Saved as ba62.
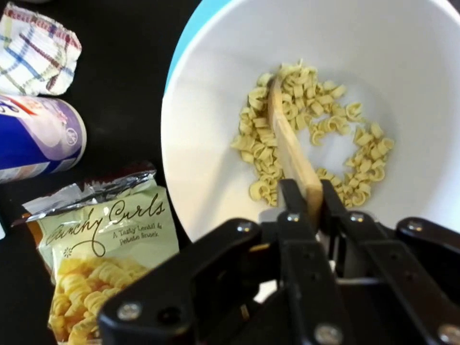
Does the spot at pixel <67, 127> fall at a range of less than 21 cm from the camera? No
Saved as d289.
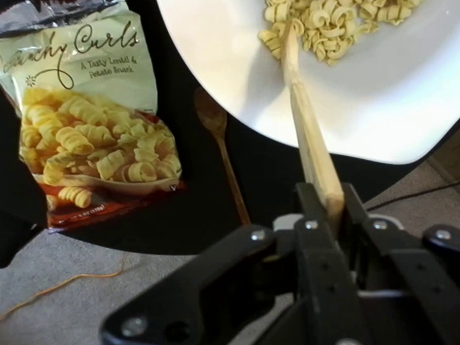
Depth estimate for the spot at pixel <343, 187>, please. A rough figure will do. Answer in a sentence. In this image, the depth of the spot at pixel <343, 187> is roughly 16 cm.
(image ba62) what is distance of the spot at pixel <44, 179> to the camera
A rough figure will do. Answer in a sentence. Relative to the camera, the spot at pixel <44, 179> sits at a depth of 55 cm.
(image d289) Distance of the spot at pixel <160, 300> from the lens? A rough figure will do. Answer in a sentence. The spot at pixel <160, 300> has a depth from the camera of 9 cm.
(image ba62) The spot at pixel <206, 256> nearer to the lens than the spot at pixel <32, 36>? Yes
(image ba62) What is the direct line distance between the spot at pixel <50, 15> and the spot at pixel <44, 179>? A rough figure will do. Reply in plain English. Straight-line distance, the spot at pixel <50, 15> to the spot at pixel <44, 179>: 24 cm.
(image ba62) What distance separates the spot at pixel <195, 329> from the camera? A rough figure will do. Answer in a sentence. From where the picture was taken, the spot at pixel <195, 329> is about 9 cm away.
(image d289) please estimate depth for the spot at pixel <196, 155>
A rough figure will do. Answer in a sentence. The spot at pixel <196, 155> appears at a camera distance of 54 cm.
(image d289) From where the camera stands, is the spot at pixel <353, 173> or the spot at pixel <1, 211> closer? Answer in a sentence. Of the two, the spot at pixel <353, 173> and the spot at pixel <1, 211>, the one nearest the camera is the spot at pixel <353, 173>.
